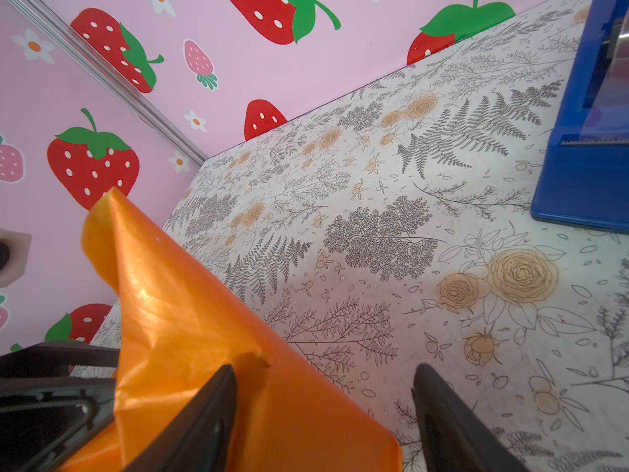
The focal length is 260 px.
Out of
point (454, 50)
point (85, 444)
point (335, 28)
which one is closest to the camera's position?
point (85, 444)

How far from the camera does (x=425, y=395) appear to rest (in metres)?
0.084

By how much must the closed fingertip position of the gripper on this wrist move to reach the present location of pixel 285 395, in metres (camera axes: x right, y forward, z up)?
(-0.014, 0.005, -0.007)

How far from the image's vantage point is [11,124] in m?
0.548

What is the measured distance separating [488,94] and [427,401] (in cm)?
31.7

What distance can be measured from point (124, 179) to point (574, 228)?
0.844m

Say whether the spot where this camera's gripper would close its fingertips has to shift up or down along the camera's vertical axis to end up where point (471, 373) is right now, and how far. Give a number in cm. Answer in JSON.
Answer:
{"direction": "down", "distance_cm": 3.4}

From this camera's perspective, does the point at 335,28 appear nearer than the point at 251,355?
No

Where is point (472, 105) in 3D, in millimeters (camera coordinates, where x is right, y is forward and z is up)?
(176, 282, 135)

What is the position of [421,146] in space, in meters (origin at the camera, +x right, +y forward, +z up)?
(0.124, 0.297, 0.096)

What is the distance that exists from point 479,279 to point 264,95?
0.564 meters

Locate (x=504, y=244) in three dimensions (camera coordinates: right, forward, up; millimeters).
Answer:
(143, 193, -6)

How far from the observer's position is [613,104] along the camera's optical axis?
133mm

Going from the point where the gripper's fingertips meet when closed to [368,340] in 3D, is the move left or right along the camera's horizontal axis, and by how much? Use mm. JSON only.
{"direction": "right", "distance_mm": 41}

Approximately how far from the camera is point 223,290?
10.4 centimetres

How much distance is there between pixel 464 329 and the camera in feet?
0.594

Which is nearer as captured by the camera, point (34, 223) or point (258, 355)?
point (258, 355)

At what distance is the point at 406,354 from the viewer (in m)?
0.196

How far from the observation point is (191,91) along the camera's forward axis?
2.124 ft

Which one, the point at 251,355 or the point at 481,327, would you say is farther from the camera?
the point at 481,327

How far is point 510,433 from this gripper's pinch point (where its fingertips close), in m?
0.127

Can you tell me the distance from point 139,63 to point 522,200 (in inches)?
31.30

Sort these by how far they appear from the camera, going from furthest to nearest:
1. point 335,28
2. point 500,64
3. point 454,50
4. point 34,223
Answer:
point 34,223
point 335,28
point 454,50
point 500,64

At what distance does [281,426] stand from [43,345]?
0.185 m

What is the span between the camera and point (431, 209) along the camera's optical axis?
0.246 m

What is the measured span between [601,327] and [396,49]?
445mm

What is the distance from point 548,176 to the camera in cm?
15.6
